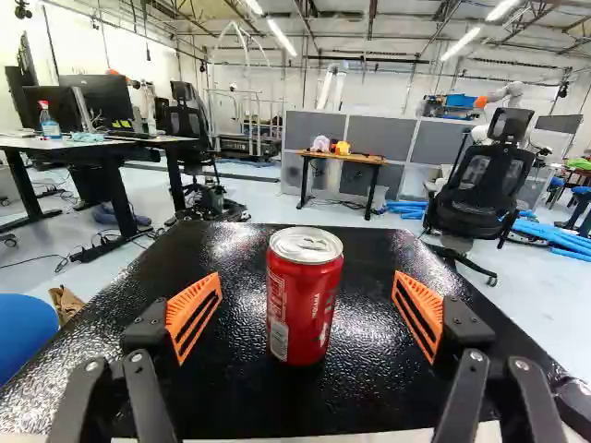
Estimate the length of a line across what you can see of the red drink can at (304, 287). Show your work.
True span ≈ 11.7 cm
Edge pixels: (304, 227), (304, 365)
Span in pixels = 365 − 227 = 138 px
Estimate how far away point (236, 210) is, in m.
2.265
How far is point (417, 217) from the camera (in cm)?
271.3
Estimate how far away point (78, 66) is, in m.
4.879
